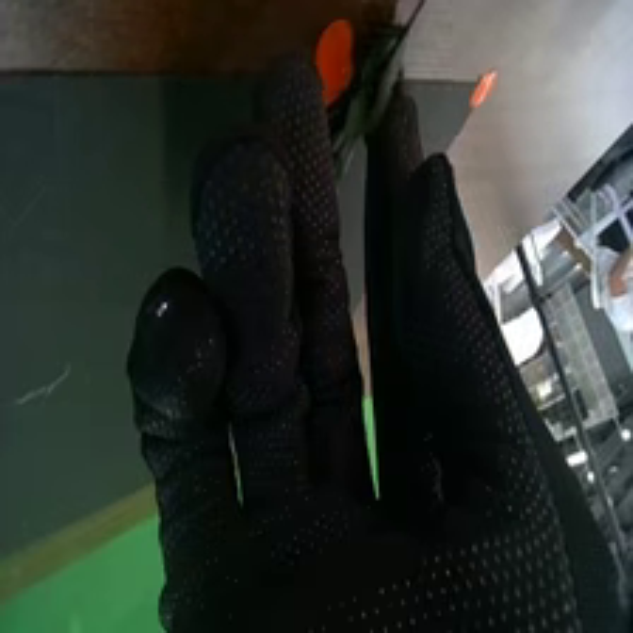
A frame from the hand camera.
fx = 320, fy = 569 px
measured depth of the orange marker @ (334, 60) = 11.0 cm
depth margin the spot at (117, 501) over the spot at (252, 69) = 20.6 cm
farther of the spot at (100, 55) and the spot at (402, 55) = The spot at (402, 55)
